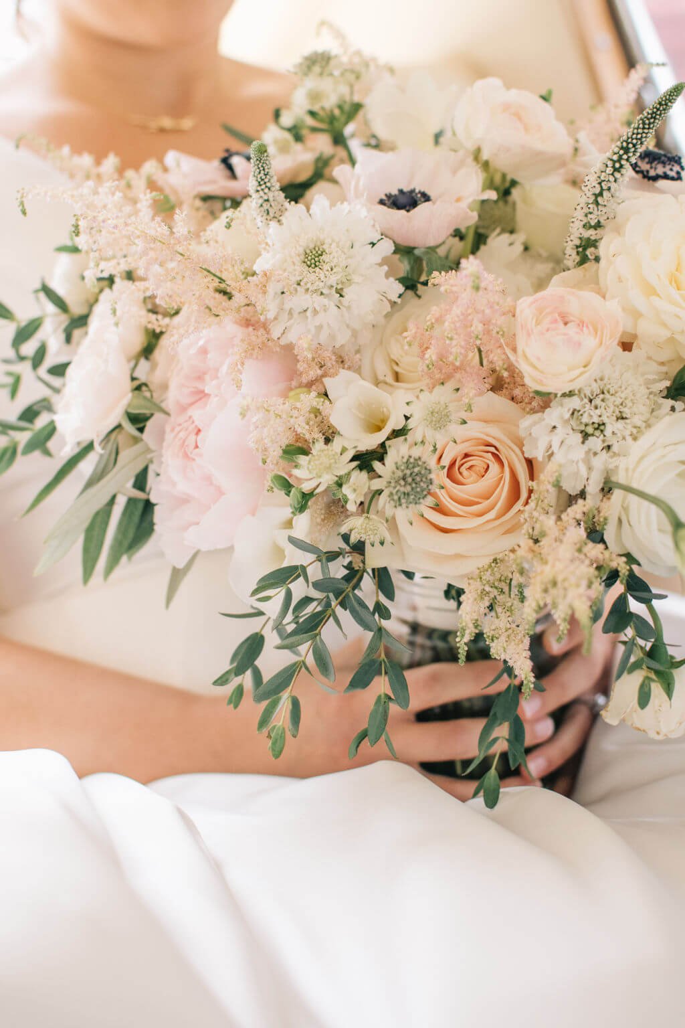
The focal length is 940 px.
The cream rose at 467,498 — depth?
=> roughly 16.3 in
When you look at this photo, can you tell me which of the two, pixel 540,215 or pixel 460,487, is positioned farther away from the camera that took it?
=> pixel 540,215
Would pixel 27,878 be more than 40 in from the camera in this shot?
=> no
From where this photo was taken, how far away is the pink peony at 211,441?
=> roughly 17.1 in
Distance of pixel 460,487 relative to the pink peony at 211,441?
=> roughly 4.6 in
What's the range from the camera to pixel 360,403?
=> roughly 16.5 in
